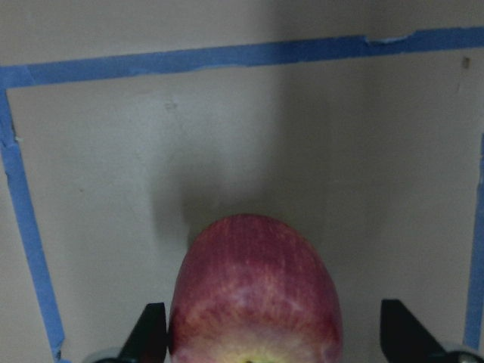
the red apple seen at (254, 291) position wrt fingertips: left 1 cm, then up 2 cm, then back 3 cm
